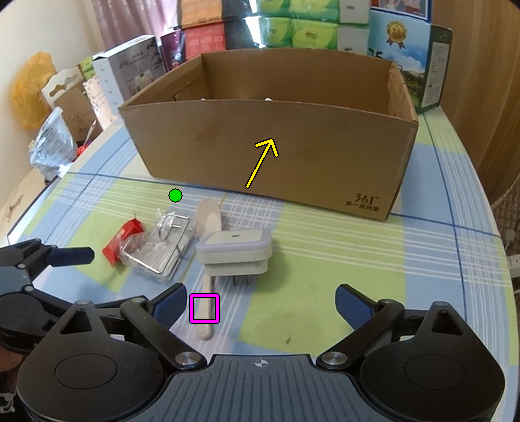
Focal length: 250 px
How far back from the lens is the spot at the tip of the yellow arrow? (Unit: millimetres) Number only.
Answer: 230
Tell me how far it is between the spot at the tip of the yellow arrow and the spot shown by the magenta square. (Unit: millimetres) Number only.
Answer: 170
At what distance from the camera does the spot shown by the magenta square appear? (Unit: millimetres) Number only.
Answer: 214
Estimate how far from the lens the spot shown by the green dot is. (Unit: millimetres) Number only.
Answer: 332
